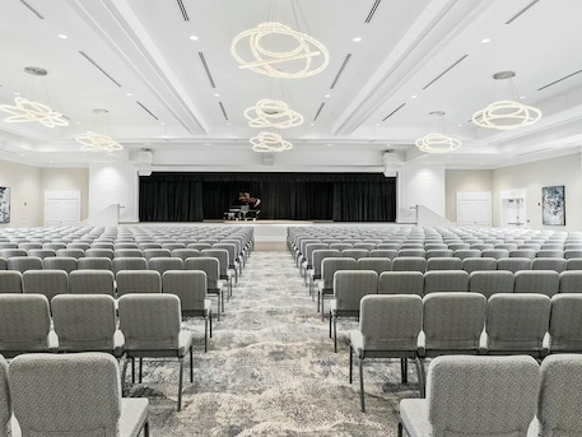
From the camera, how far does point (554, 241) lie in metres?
9.89

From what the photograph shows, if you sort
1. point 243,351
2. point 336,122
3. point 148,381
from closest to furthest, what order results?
point 148,381 → point 243,351 → point 336,122

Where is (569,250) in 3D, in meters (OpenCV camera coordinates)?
(4.95, 0.55, 7.77)

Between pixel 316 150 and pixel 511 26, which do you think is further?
pixel 316 150

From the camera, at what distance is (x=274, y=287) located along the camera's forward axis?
873 centimetres

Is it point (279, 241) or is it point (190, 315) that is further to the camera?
point (279, 241)

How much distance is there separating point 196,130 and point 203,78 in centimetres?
628

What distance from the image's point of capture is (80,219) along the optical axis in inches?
908

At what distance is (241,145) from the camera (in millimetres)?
20977

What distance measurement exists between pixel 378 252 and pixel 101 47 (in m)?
7.24

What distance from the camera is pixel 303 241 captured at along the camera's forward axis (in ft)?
31.9

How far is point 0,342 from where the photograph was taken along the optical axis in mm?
3451

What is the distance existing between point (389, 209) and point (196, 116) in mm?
14925

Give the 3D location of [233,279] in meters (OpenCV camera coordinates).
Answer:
(-1.26, 1.32, 9.12)

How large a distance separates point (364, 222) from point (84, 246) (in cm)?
1950

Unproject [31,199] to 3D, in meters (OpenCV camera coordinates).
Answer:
(-14.28, -1.06, 22.21)

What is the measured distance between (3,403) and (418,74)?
11308mm

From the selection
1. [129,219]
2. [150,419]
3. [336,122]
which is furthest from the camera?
[129,219]

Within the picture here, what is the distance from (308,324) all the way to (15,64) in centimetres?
993

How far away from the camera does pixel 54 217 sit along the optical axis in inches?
906

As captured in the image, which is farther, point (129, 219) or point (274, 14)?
point (129, 219)

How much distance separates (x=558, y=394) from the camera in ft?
7.00

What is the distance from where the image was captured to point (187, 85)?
1244cm
